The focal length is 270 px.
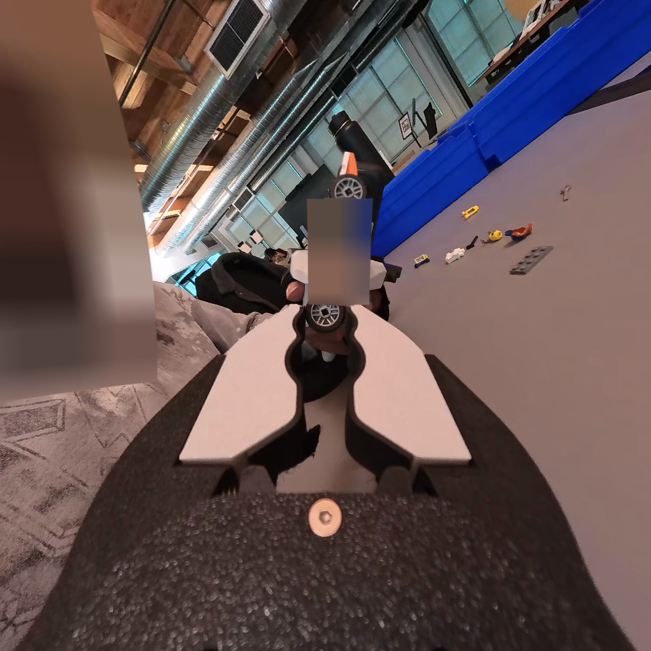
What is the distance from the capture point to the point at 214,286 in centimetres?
105.7

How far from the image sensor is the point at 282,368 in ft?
0.29

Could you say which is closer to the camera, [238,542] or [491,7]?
[238,542]

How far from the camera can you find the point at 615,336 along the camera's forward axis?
146 mm

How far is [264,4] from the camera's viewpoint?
2636 millimetres

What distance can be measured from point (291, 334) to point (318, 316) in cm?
3.8

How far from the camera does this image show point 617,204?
0.22 m

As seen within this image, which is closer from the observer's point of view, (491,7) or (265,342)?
(265,342)

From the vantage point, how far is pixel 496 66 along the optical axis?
8.736 feet

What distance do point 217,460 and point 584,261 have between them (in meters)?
0.27

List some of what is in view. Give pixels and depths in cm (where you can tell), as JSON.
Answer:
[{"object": "grey hub", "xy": [324, 314]}, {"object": "dark grey plate", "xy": [531, 259], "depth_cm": 23.5}, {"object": "car", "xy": [349, 169], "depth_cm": 15.0}]

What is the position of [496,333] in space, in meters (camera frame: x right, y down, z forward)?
(0.130, 0.006, 0.208)

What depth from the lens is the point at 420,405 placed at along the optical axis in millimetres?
76

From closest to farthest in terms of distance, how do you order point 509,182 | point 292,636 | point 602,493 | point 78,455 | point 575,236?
point 292,636, point 602,493, point 78,455, point 575,236, point 509,182

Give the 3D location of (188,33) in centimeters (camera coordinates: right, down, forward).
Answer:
(-156.7, -333.0, 311.3)

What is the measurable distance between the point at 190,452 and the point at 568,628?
2.82 inches

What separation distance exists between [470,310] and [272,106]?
18.530 feet

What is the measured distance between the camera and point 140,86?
10.164 feet
